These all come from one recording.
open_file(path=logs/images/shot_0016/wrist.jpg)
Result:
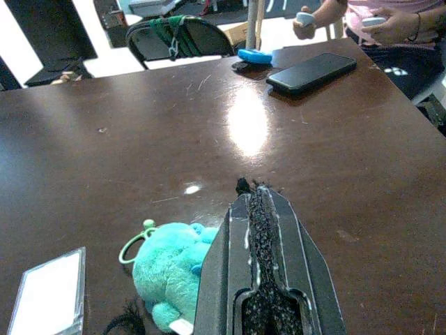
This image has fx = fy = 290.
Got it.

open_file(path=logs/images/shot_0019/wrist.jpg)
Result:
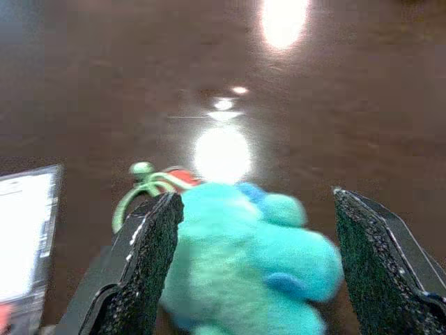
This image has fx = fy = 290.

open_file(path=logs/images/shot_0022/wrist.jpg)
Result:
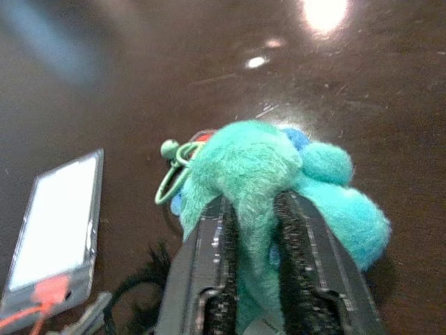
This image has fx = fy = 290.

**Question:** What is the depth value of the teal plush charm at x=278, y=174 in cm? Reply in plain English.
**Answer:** The camera is 10.1 cm from the teal plush charm at x=278, y=174.

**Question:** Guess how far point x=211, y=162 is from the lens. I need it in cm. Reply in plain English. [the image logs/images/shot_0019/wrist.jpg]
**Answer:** Looks like 20.0 cm.

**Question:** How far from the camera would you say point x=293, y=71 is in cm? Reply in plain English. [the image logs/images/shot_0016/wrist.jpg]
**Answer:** About 49.8 cm.

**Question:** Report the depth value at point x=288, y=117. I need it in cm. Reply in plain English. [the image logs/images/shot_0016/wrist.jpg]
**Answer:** Point x=288, y=117 sits about 41.9 cm away.

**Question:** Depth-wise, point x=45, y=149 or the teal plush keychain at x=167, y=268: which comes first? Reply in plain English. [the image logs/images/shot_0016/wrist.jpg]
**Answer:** the teal plush keychain at x=167, y=268

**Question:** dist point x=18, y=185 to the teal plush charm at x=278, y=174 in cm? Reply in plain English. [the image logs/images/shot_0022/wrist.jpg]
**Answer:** They're about 22.6 cm apart.

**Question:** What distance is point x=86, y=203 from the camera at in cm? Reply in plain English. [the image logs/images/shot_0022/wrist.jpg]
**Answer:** 18.7 cm from the camera.

